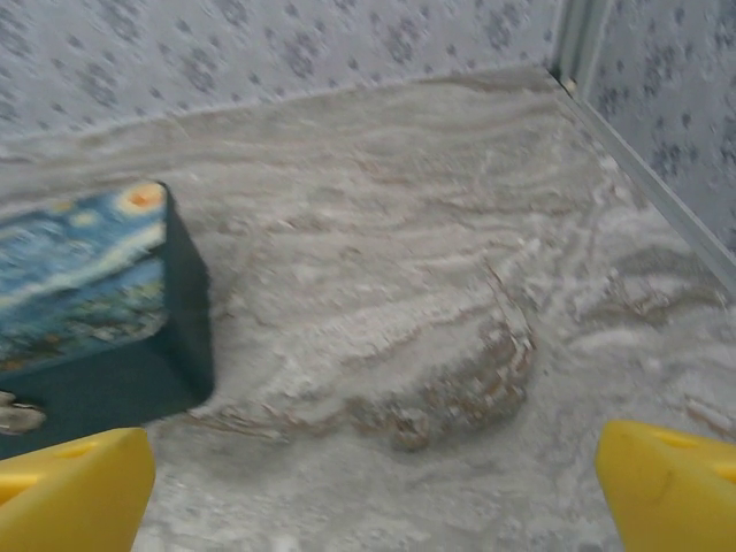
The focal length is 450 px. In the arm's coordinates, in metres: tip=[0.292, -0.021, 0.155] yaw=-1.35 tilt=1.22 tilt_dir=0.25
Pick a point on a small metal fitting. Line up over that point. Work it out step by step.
Small metal fitting: at (14, 414)
Spot straight below the gripper: below the image
Gap right in the image ≈ -0.180 m
Gap up in the image ≈ 0.063 m
Image right, in the arm's axes = (cos(yaw), sin(yaw)) = (cos(-1.35), sin(-1.35)) = (0.219, -0.976)
Image up, in the arm's axes = (-sin(yaw), cos(yaw)) = (0.976, 0.219)
Move = gap right × image right + gap up × image up = -0.180 × (0.219, -0.976) + 0.063 × (0.976, 0.219) = (0.022, 0.189) m
Target = tip + move = (0.292, -0.021) + (0.022, 0.189) = (0.314, 0.168) m
Distance to move = √(0.022² + 0.189²) = 0.190 m
Lined up already (within 0.02 m)? 0.190 ≥ 0.02, so no
